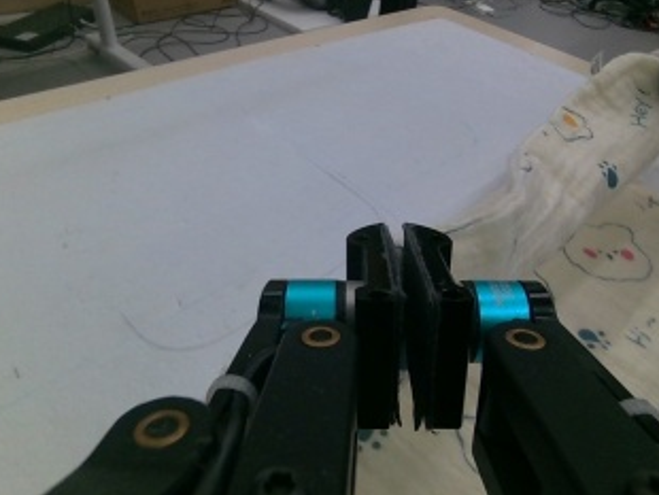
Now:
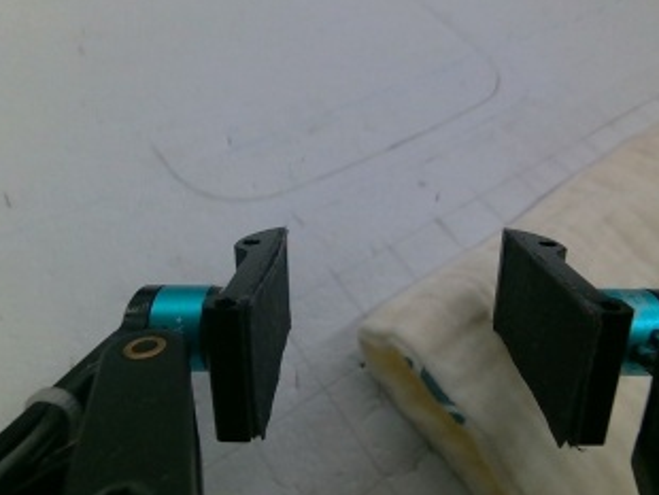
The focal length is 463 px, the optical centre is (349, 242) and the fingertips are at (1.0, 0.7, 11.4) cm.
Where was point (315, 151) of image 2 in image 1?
[243, 302]
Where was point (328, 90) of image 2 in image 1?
[253, 251]
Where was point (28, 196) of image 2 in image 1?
[32, 367]
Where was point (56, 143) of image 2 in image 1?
[50, 322]
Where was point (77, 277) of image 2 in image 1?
[71, 423]
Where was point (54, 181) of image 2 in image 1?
[50, 353]
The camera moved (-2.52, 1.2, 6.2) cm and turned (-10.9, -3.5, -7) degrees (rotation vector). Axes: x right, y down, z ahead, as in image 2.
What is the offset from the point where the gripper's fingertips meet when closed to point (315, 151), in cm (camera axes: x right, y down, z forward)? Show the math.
Same point in image 1: (243, 302)
Lens distortion: small
Corrected for the turn = (243, 302) rotated by (10.9, 3.5, 7) degrees = (272, 202)
Disparity in y = 202 - 151 = 51 px
Pixels from centre = 202 - 242 = -40 px
Depth = (focal length * move down - pixels from centre * move ahead) / disparity = (463 * 1.2 - (-40) * 6.2) / 51 = (555.6 - (-248)) / 51 = 803.6 / 51 = 15.8 cm
Right of the camera = (x - centre x) * depth / focal length = (315 - 349) * 15.8 / 463 = -1.2 cm
Down from the camera = (y - centre y) * depth / focal length = (151 - 242) * 15.8 / 463 = -3.1 cm
From the fingertips = (right, down, depth) - fingertips = (-1.2, -3.1, 15.8) - (1.0, 0.7, 11.4) = (-2.2, -3.8, 4.4) cm
Between the fingers? no
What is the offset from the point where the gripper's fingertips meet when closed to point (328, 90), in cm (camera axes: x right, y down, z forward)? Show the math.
Same point in image 1: (253, 251)
Lens distortion: small
Corrected for the turn = (253, 251) rotated by (10.9, 3.5, 7) degrees = (286, 152)
Disparity in y = 152 - 90 = 62 px
Pixels from centre = 152 - 242 = -90 px
Depth = (focal length * move down - pixels from centre * move ahead) / disparity = (463 * 1.2 - (-90) * 6.2) / 62 = (555.6 - (-558)) / 62 = 1113.6 / 62 = 18.0 cm
Right of the camera = (x - centre x) * depth / focal length = (328 - 349) * 18.0 / 463 = -0.8 cm
Down from the camera = (y - centre y) * depth / focal length = (90 - 242) * 18.0 / 463 = -5.9 cm
From the fingertips = (right, down, depth) - fingertips = (-0.8, -5.9, 18.0) - (1.0, 0.7, 11.4) = (-1.8, -6.6, 6.6) cm
Between the fingers? no
